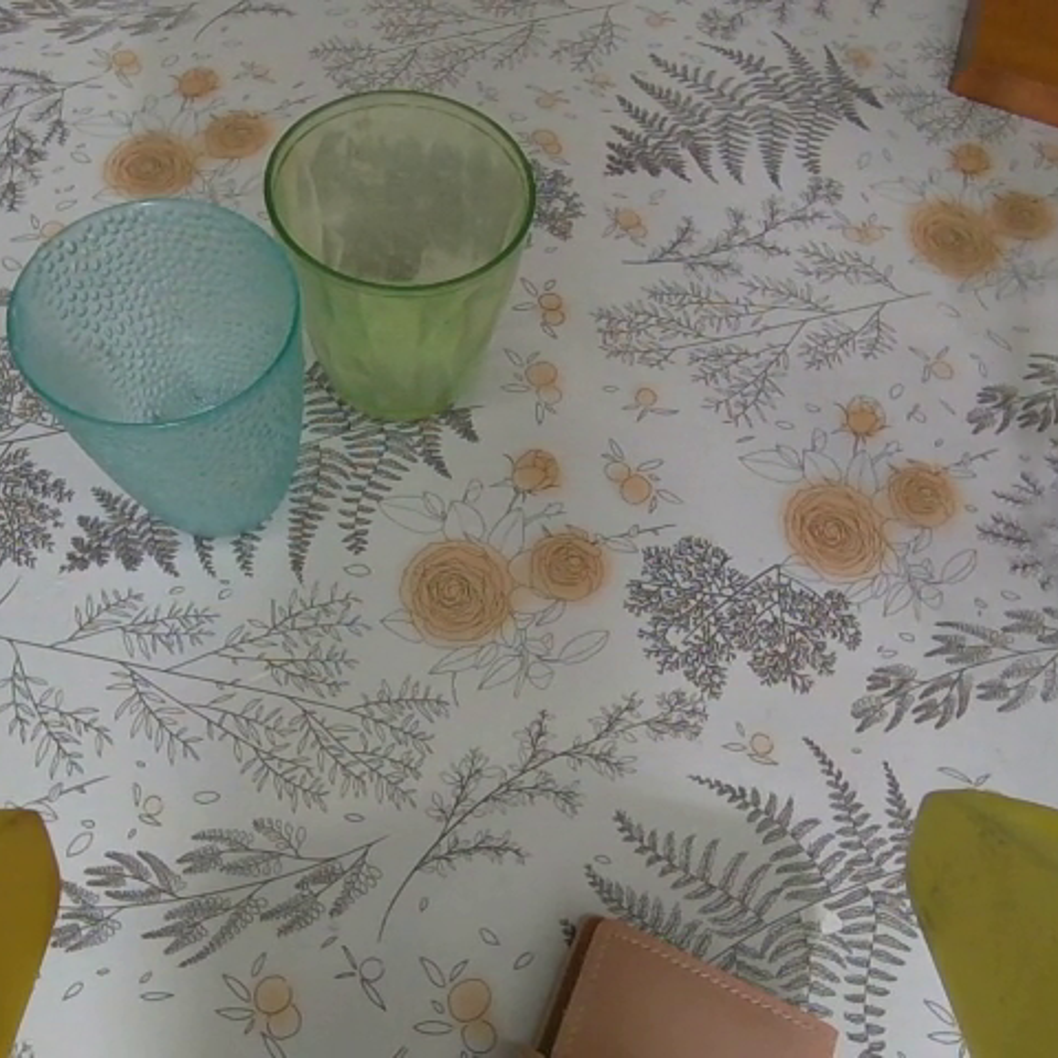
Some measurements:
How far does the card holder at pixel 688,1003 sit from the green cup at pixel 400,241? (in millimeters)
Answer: ~268 millimeters
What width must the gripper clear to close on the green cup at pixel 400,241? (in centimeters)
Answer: ~7.5 centimeters
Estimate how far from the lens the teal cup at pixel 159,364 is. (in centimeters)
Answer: ~29.5 centimeters
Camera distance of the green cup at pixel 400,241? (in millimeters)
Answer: ~318 millimeters
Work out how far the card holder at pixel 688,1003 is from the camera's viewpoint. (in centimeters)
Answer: ~24.1 centimeters
